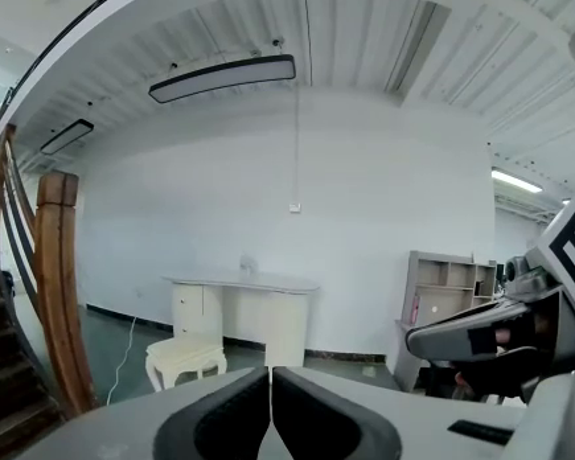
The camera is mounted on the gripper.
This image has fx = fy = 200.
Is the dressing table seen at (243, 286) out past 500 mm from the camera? Yes.
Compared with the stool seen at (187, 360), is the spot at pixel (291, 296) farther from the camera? Yes.
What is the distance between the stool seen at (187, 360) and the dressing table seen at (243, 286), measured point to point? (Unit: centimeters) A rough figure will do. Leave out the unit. 55
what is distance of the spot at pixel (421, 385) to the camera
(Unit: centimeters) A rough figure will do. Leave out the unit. 110
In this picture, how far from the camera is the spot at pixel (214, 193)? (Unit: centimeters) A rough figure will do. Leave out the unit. 176
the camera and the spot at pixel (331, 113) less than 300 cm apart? Yes.
